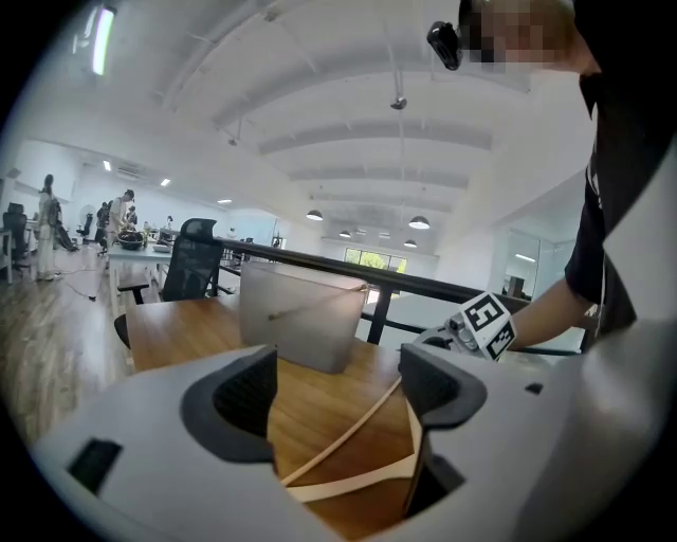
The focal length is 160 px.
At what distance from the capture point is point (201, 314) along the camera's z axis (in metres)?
0.479

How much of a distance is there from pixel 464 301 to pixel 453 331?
1.590ft

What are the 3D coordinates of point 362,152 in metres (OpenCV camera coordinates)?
(0.569, -2.788, 3.302)

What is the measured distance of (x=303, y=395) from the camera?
0.285 m

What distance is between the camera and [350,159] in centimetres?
364.0

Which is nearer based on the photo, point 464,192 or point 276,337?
point 276,337

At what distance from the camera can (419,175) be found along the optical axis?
356.1cm

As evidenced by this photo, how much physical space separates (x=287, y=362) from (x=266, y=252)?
739 millimetres

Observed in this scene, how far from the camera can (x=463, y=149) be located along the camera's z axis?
2270mm

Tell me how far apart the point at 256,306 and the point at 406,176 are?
4.647 m

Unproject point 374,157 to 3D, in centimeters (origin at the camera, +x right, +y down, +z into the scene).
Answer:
(89.0, -274.0, 337.7)

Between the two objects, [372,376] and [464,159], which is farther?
[464,159]

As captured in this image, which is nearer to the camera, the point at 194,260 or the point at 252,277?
the point at 252,277

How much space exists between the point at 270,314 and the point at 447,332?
1.294ft

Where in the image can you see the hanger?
[348,433]

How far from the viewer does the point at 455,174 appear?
308.1 centimetres

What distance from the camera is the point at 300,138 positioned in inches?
122.27

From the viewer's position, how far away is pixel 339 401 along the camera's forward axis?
28.4cm
